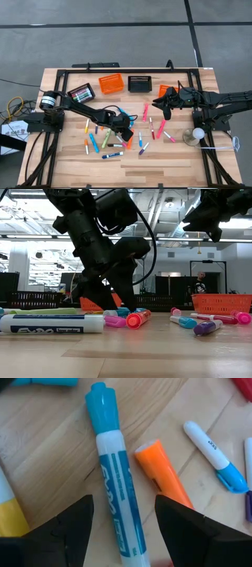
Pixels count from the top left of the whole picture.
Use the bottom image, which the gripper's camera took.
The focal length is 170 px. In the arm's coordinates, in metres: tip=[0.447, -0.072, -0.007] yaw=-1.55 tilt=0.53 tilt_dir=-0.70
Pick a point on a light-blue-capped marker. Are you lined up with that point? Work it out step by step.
Light-blue-capped marker: pixel (116, 487)
Going straight down, the gripper lands at: (125, 503)
Error right in the image ≈ -0.011 m
Error up in the image ≈ 0.011 m
Image right, in the arm's axes = (cos(yaw), sin(yaw)) = (cos(-1.55), sin(-1.55)) = (0.021, -1.000)
Image up, in the arm's axes = (-sin(yaw), cos(yaw)) = (1.000, 0.021)
Move = error right × image right + error up × image up = -0.011 × (0.021, -1.000) + 0.011 × (1.000, 0.021) = (0.011, 0.011) m
New position = tip + move = (0.447, -0.072) + (0.011, 0.011) = (0.458, -0.061) m
Distance to move = √(0.011² + 0.011²) = 0.016 m
Lined up (within 0.02 m)? 0.016 < 0.02, so yes
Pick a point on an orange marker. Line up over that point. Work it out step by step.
Orange marker: pixel (161, 475)
Going straight down, the gripper lands at: (125, 503)
Error right in the image ≈ 0.022 m
Error up in the image ≈ 0.019 m
Image right, in the arm's axes = (cos(yaw), sin(yaw)) = (cos(-1.55), sin(-1.55)) = (0.021, -1.000)
Image up, in the arm's axes = (-sin(yaw), cos(yaw)) = (1.000, 0.021)
Move = error right × image right + error up × image up = 0.022 × (0.021, -1.000) + 0.019 × (1.000, 0.021) = (0.019, -0.022) m
New position = tip + move = (0.447, -0.072) + (0.019, -0.022) = (0.466, -0.094) m
Distance to move = √(0.019² + (-0.022)²) = 0.029 m
Lined up to begin with (within 0.02 m)? 0.029 ≥ 0.02, so no
